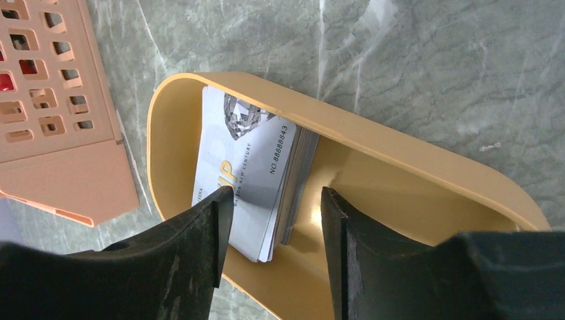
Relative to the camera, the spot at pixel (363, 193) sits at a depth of 0.144 m.
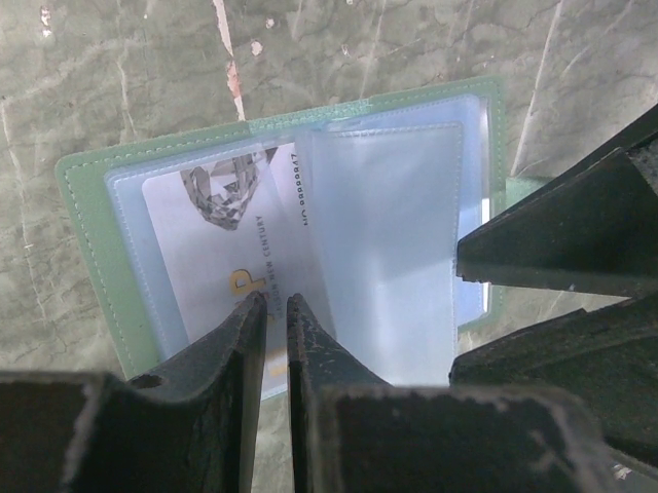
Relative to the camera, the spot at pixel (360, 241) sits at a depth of 0.161 m.
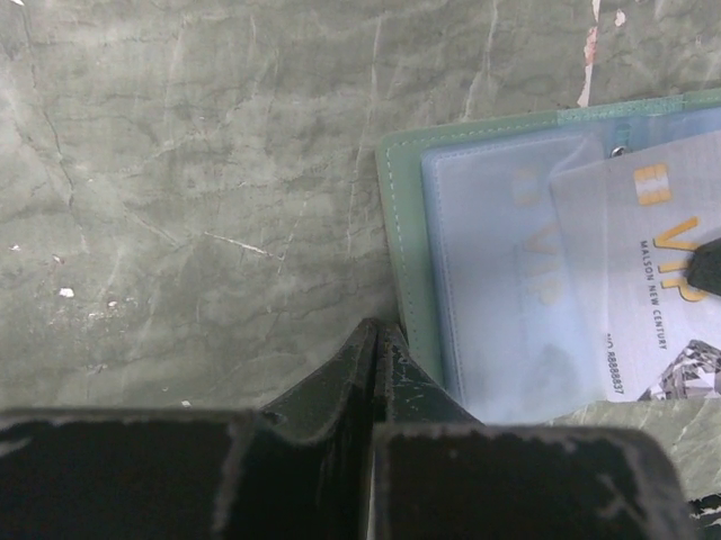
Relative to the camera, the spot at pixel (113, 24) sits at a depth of 0.118 m.
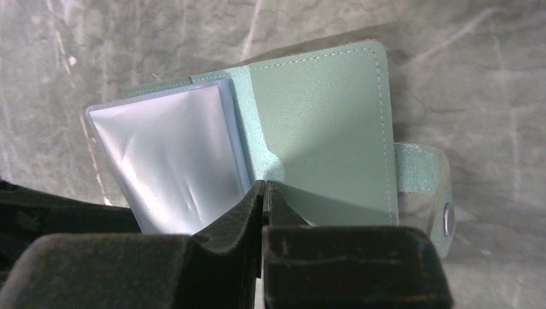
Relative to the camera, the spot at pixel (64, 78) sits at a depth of 0.214 m.
